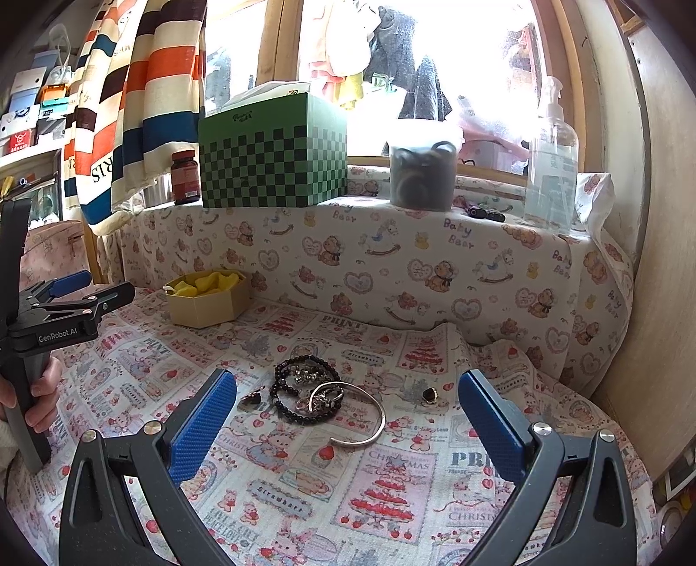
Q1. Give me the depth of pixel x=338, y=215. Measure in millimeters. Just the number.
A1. 299

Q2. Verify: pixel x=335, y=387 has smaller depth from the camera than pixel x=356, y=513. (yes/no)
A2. No

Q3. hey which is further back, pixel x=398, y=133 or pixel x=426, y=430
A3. pixel x=398, y=133

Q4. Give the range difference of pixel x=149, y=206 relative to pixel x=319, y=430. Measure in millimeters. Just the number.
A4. 272

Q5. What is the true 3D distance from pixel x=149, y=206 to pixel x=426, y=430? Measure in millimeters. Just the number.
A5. 654

